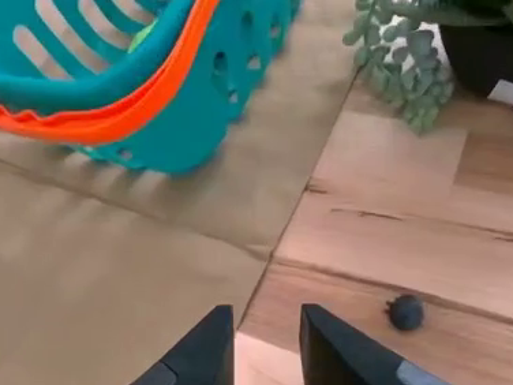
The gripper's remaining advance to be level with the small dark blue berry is 68 mm.
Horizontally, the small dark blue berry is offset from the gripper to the right.
